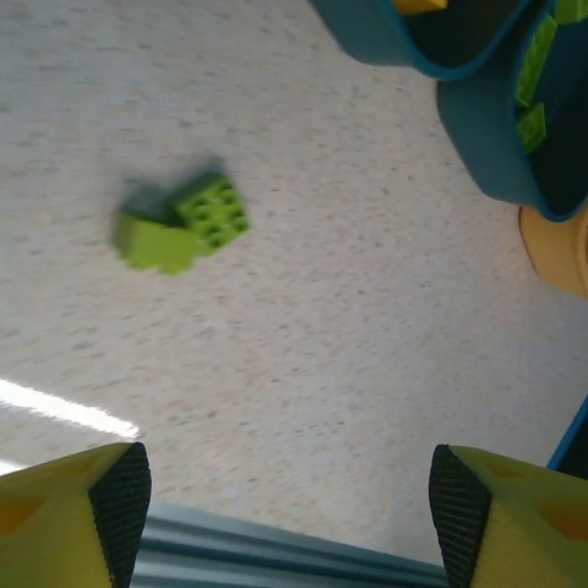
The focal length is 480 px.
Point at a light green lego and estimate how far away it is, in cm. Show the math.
Location: (532, 125)
Opposite edges: (531, 109), (531, 152)
Size in the image = 152 - 109 = 43 px
True size ~ 3.6 cm
Distance = focal length * true size / size in the image = 480 * 3.6 / 43 = 40.2 cm
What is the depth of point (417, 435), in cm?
45.8
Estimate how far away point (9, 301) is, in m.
0.217
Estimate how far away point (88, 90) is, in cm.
21.0
